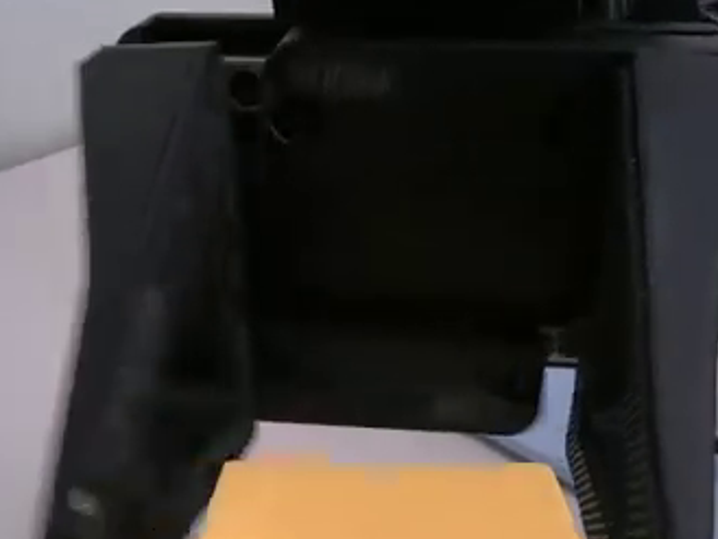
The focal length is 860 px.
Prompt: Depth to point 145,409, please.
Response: 8.7cm

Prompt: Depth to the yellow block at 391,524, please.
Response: 7.3cm

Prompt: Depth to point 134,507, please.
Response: 8.4cm

